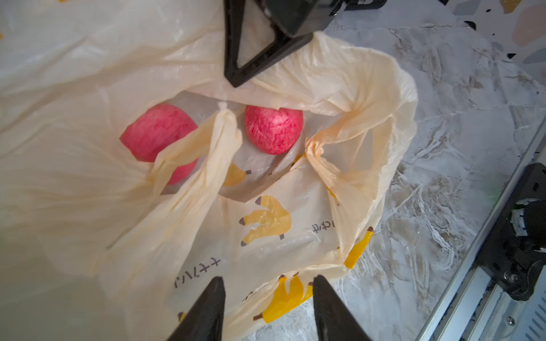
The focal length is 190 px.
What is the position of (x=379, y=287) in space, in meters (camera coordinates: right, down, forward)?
(0.139, 0.132, 0.243)

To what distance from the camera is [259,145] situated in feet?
0.77

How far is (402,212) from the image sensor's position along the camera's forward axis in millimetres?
272

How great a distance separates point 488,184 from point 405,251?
0.19 meters

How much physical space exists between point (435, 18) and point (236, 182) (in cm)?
51.0

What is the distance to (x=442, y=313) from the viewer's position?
0.801 ft

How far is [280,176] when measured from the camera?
25.2 centimetres

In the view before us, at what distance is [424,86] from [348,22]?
0.576ft

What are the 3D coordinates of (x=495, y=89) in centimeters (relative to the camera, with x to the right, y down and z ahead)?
(41.9, -15.1, 35.5)

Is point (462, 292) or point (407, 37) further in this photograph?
point (407, 37)

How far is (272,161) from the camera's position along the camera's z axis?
10.31 inches

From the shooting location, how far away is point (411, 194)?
281mm

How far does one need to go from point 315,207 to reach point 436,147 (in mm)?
249

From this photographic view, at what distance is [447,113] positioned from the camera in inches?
12.93

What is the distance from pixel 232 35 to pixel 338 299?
6.04 inches

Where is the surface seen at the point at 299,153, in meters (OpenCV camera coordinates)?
(0.041, -0.030, 0.261)

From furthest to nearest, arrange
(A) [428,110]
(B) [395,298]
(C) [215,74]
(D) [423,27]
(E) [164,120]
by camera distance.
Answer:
(D) [423,27]
(A) [428,110]
(B) [395,298]
(E) [164,120]
(C) [215,74]

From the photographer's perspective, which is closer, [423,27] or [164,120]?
[164,120]

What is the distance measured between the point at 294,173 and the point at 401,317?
216mm

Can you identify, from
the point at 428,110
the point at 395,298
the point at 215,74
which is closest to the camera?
the point at 215,74

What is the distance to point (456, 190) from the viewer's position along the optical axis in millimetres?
291

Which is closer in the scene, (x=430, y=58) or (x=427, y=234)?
(x=427, y=234)

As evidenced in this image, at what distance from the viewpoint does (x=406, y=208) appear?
275mm
